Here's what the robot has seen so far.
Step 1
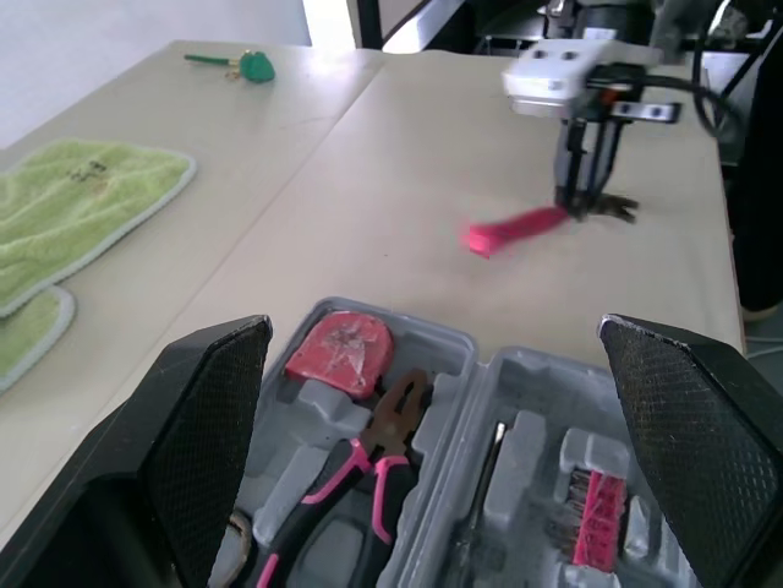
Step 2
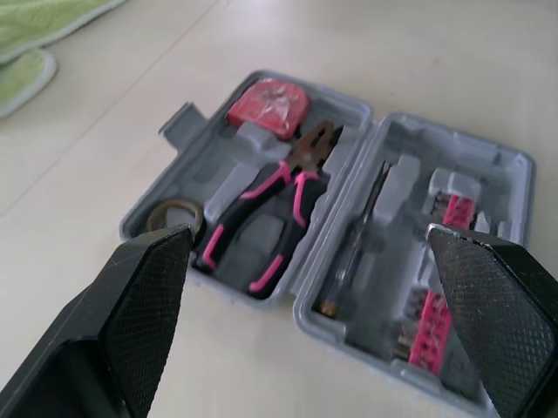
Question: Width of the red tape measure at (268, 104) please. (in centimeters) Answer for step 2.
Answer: 5.8

